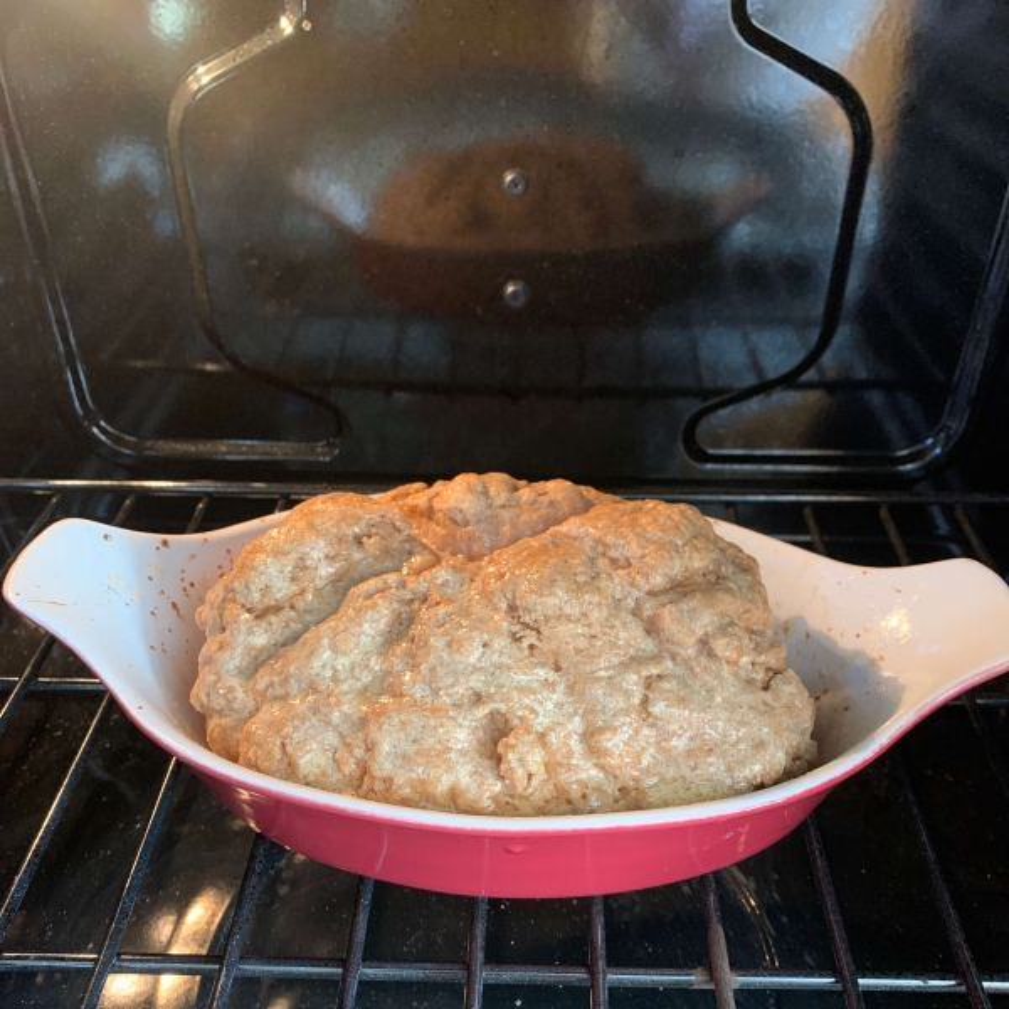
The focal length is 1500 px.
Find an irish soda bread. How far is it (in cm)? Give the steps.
Pixel: (500, 651)
Endpoints: (207, 636), (802, 686)
Apparent size = sqrt((802 - 207)^2 + (686 - 636)^2) = 597 px
Actual size ≈ 19.0 cm
Distance from the camera = focal length * actual size / apparent size = 1500 * 19.0 / 597 = 47.7 cm
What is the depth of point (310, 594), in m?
0.501
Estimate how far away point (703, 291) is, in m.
0.592
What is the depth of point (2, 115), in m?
0.553
